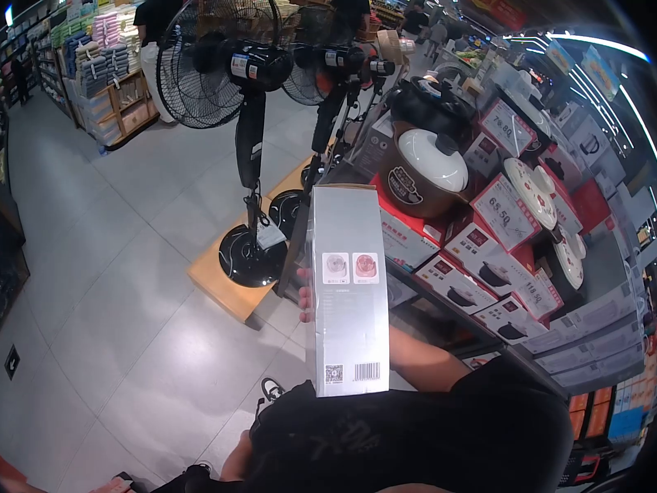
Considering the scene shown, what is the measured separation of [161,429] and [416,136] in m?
1.636

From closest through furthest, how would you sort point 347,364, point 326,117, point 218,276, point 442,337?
point 347,364, point 326,117, point 442,337, point 218,276

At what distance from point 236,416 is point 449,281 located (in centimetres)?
116.7

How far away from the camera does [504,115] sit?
47.9 centimetres

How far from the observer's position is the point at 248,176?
76.8 cm

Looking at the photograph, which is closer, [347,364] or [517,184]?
[347,364]

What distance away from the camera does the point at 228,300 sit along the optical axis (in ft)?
3.719

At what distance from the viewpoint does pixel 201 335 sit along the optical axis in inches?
46.19

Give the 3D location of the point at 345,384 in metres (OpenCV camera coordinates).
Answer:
(0.018, 0.129, 0.211)

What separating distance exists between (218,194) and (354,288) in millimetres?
1754

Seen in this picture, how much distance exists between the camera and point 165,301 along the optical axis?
3.770 feet

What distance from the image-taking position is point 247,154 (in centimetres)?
67.7

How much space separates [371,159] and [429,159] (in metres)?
0.261

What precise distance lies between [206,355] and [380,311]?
1.223 m

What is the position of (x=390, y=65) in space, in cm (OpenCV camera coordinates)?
(37.0, -102.0, 113.0)

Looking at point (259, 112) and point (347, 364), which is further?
point (259, 112)

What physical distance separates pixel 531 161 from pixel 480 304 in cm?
48.0

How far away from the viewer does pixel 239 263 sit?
137.6 centimetres

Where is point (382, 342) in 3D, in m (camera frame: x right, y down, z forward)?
(0.054, 0.093, 0.230)

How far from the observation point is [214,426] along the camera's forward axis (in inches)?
36.81

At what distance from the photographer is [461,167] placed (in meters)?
0.524

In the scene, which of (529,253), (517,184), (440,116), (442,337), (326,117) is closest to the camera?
(517,184)

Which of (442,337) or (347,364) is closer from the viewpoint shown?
(347,364)
